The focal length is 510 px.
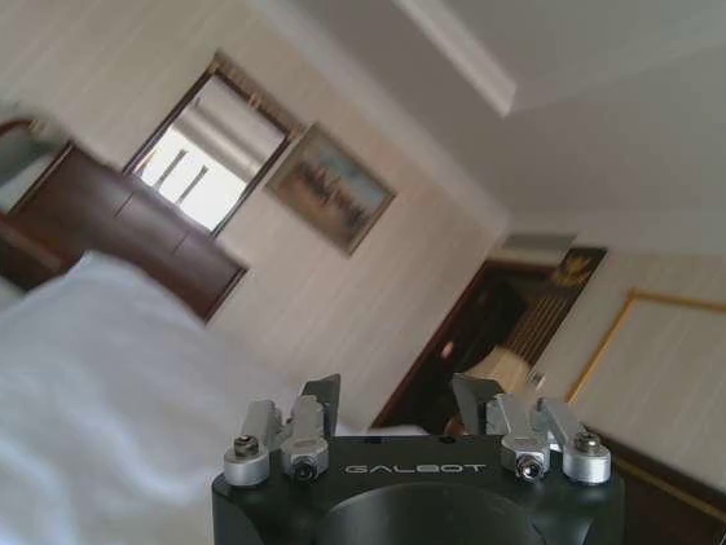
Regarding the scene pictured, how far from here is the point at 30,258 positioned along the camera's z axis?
8.583ft

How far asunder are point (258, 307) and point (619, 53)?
2571 mm

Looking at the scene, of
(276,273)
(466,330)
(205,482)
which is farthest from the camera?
(466,330)

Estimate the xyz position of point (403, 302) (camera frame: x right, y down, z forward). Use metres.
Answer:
(0.312, 0.229, 3.922)

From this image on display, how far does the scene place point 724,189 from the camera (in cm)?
245.2

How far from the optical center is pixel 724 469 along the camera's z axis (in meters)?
1.866

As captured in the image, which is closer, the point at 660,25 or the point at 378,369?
the point at 660,25

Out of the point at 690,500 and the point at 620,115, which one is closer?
the point at 690,500

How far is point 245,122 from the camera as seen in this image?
3.360 metres

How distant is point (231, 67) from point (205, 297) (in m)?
1.479

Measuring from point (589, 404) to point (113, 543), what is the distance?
100.71 inches

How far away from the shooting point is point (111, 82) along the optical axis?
10.155 ft

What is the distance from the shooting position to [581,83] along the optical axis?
8.080ft

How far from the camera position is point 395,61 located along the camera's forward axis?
3.226 m

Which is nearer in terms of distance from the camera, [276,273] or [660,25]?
[660,25]

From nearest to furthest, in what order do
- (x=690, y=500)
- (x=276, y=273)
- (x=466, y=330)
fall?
(x=690, y=500), (x=276, y=273), (x=466, y=330)

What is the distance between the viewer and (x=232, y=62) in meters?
3.268

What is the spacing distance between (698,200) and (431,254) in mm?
1834

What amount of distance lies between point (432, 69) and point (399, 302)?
5.529 feet

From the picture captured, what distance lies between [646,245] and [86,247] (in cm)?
308.1

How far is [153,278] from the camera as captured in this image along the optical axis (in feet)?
9.405

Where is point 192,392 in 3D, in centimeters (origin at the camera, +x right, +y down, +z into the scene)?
(-26.1, 18.5, 78.7)

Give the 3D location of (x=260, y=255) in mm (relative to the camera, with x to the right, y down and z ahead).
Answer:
(-693, -114, 3510)
